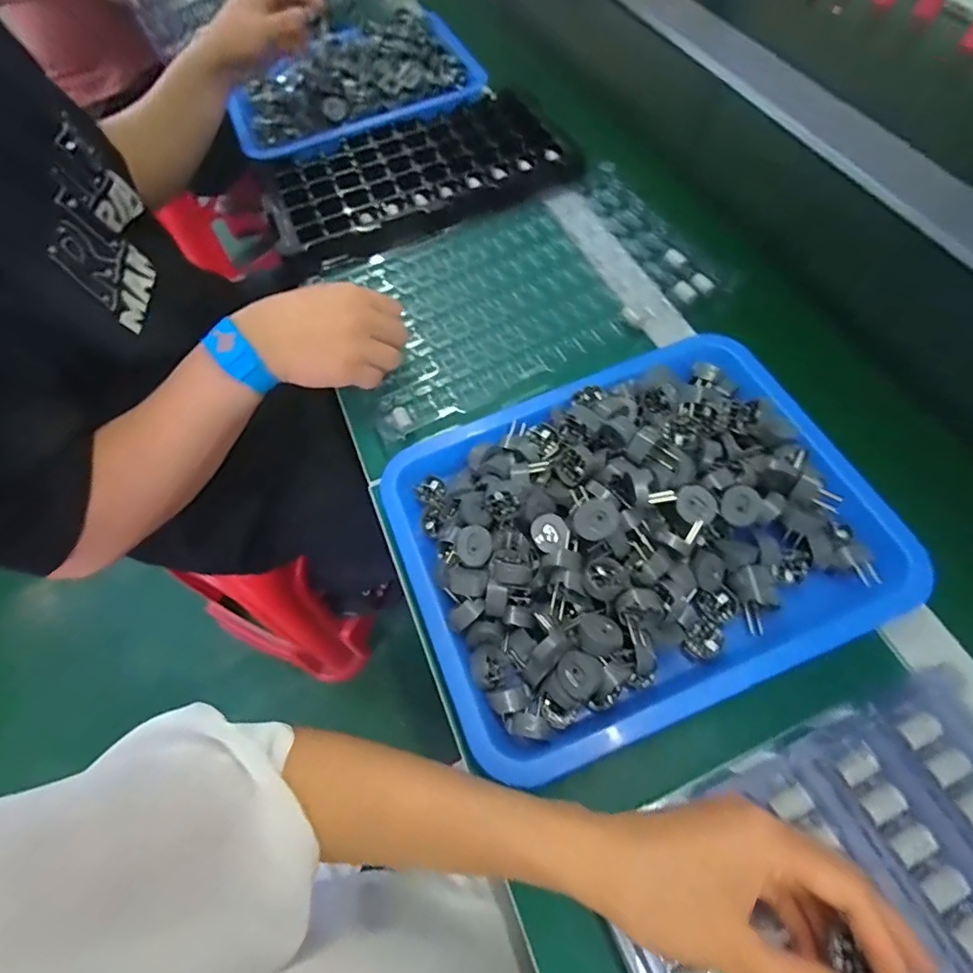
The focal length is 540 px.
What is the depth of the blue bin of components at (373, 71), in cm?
72.0
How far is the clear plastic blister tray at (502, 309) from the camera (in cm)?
54.1
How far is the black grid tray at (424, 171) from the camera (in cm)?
65.6
